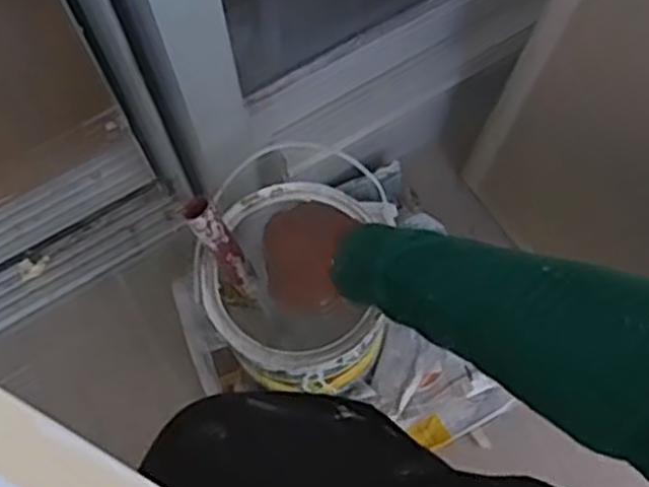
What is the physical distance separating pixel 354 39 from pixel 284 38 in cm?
21.4

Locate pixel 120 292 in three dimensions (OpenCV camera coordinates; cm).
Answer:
(-23.3, 5.6, 91.3)

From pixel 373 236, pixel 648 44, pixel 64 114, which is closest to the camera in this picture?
pixel 373 236

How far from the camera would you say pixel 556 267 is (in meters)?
0.467

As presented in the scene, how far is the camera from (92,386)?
2.898ft

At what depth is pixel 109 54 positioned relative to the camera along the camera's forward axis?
2.129ft

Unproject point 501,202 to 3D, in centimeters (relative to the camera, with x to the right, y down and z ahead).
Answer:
(20.1, -4.7, 91.1)

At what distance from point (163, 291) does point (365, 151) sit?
0.281 m

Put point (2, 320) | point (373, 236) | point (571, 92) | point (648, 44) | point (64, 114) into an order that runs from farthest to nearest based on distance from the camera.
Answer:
point (64, 114) → point (2, 320) → point (571, 92) → point (648, 44) → point (373, 236)

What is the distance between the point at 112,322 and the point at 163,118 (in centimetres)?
28.6

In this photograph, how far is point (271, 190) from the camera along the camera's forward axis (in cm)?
72.1

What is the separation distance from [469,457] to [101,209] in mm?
486

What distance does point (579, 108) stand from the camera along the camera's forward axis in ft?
2.704

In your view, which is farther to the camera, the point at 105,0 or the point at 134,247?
the point at 134,247

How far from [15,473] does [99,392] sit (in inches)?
23.81

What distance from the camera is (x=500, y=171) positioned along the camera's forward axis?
89.6cm

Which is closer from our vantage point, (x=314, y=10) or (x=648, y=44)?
(x=648, y=44)

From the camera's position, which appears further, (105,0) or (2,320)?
(2,320)

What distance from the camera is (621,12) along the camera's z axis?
73.9cm

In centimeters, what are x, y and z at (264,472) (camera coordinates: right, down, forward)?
(-3.0, 11.3, 39.5)

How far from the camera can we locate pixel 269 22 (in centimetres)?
98.6

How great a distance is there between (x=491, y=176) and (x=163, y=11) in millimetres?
467

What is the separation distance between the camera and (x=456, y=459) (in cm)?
82.7
